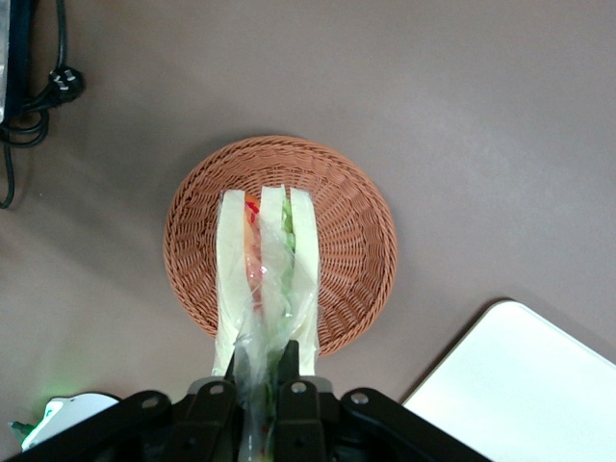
The spot at <351, 306> — depth? Measure in cm.
approximately 50.5 centimeters
The spot at <248, 41> — depth? Measure in cm.
approximately 45.1 centimeters
The spot at <446, 202> — depth? Measure in cm.
approximately 48.6 centimeters
The spot at <81, 163> — depth? Measure in cm.
approximately 50.9 centimeters
The spot at <283, 232> — depth? Measure in cm.
approximately 15.6 centimeters
